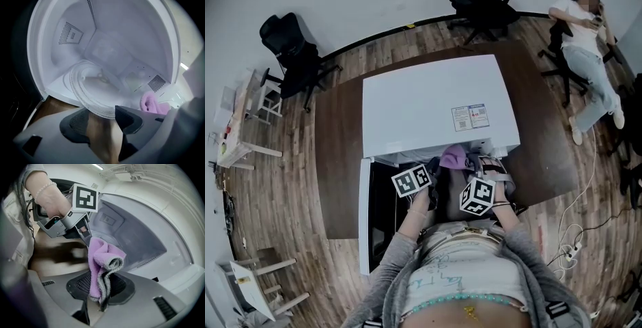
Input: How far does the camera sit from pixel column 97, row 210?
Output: Roughly 4.3 inches.
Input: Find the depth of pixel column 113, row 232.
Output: Roughly 16.2 inches.
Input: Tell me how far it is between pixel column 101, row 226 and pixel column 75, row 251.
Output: Roughly 9.3 inches.
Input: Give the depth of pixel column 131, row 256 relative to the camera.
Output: Roughly 12.1 inches.
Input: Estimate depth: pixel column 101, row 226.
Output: Roughly 13.2 inches.
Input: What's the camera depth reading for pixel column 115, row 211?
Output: Roughly 10.0 inches.
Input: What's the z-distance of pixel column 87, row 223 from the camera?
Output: Roughly 4.9 inches.
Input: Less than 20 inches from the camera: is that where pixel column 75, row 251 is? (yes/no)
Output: Yes.
